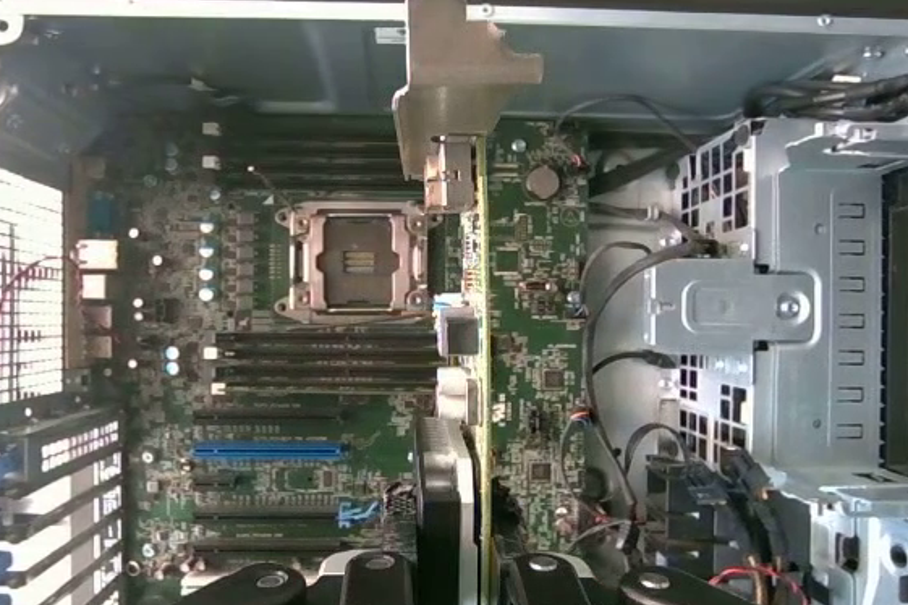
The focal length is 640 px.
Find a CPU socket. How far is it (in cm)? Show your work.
Position in the image: (355, 251)
Edge pixels: (290, 262), (426, 262)
Size in pixels = 426 - 290 = 136 px
Real size ≈ 8.3 cm
Distance = focal length × real size / size in pixels = 640 × 8.3 / 136 = 39.1 cm
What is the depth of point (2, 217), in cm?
29.7
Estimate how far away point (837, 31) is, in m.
0.256
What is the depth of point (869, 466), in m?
0.325
